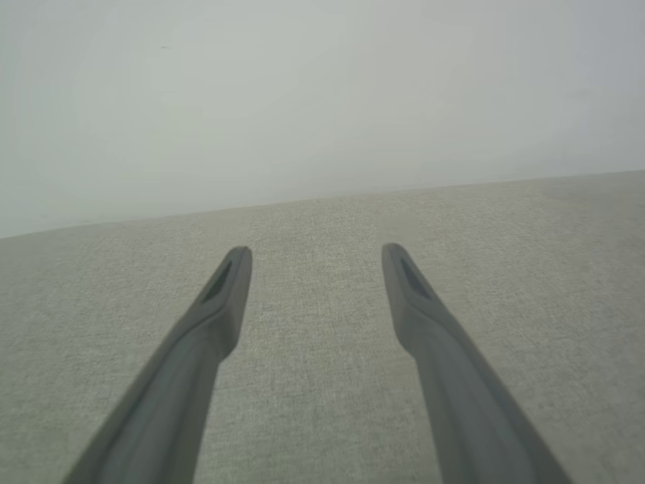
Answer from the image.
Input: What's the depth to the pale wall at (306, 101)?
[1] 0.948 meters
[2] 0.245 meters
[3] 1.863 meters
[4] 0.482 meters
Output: [4]
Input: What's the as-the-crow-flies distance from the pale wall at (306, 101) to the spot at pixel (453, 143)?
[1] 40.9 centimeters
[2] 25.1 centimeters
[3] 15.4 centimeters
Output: [2]
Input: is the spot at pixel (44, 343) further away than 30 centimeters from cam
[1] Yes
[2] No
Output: [2]
